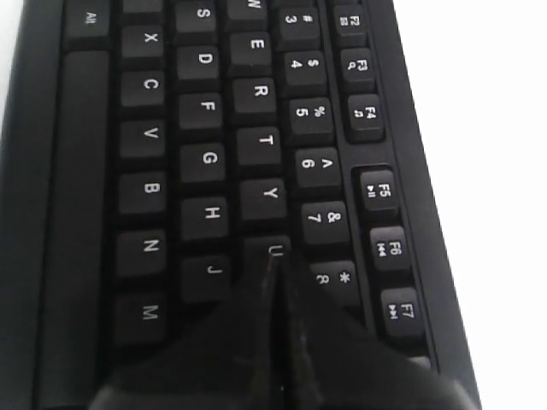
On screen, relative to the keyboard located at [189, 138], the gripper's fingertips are lower.
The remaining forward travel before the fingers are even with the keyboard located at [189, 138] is 4.0 centimeters.
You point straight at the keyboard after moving 3.0 centimeters to the left and 3.9 centimeters up.
